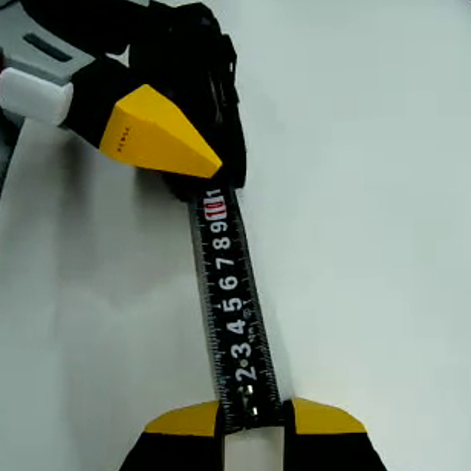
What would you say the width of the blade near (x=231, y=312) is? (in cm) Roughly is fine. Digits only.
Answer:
2
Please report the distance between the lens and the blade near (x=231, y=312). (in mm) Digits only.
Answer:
123
